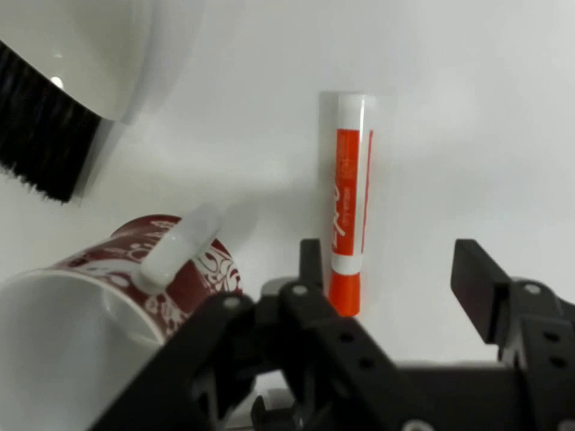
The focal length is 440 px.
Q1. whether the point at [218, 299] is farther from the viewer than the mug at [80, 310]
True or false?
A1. False

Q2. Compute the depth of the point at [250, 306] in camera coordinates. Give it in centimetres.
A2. 11.7 centimetres

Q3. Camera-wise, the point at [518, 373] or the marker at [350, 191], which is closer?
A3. The point at [518, 373]

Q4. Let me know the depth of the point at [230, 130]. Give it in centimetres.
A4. 23.3 centimetres

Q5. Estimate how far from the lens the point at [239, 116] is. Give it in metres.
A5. 0.231 metres

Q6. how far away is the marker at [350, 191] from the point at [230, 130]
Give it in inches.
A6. 2.8 inches

